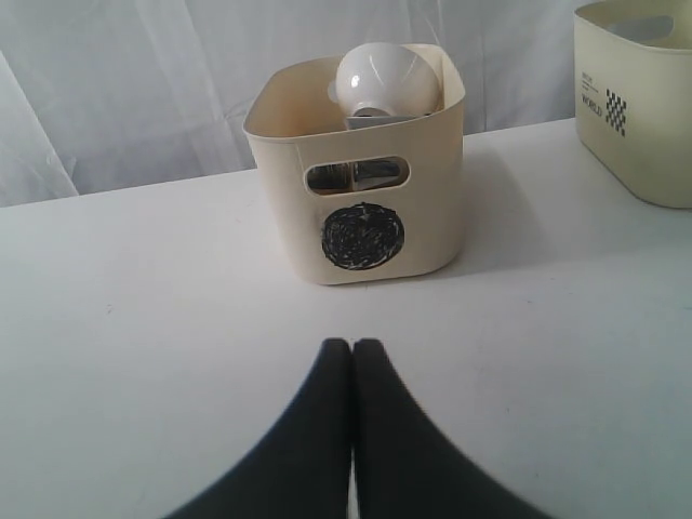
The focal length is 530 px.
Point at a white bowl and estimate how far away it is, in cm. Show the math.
Location: (383, 78)
Edge pixels: (336, 79), (437, 79)
Size in pixels = 437 − 336 = 101 px
True size ≈ 10.2 cm
Distance from the camera = focal length × true size ÷ size in pixels = 530 × 10.2 ÷ 101 = 53.5 cm
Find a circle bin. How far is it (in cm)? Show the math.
Location: (390, 231)
Edge pixels: (263, 182), (462, 152)
Size in pixels = √((462 − 263)² + (182 − 152)²) = 201 px
True size ≈ 15.6 cm
Distance from the camera = focal length × true size ÷ size in pixels = 530 × 15.6 ÷ 201 = 41.1 cm
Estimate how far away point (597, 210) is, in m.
0.501
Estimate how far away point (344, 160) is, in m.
0.382
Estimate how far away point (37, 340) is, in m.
0.467
